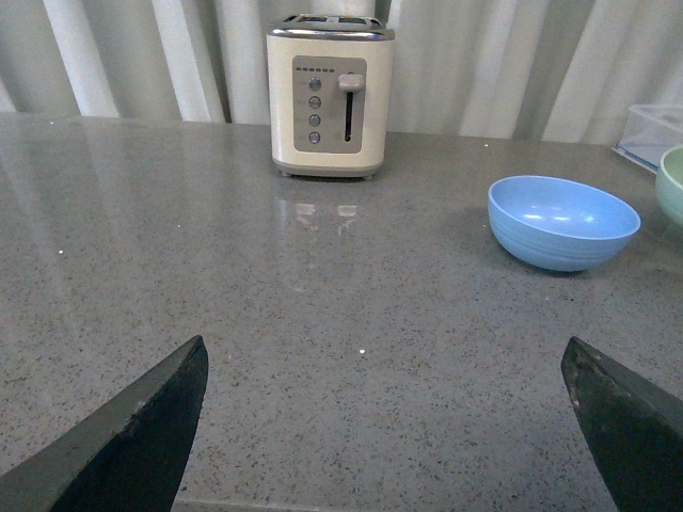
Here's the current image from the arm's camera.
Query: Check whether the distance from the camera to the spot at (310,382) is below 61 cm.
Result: yep
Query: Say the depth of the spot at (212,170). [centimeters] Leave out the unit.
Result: 59.8
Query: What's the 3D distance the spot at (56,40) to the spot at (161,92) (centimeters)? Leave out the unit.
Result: 18.2
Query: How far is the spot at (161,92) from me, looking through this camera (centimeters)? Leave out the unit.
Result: 77.3
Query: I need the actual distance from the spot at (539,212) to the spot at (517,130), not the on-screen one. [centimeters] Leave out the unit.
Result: 38.9
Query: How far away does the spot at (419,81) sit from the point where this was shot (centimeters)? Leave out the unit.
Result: 72.7
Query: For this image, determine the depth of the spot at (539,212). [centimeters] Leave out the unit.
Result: 46.6
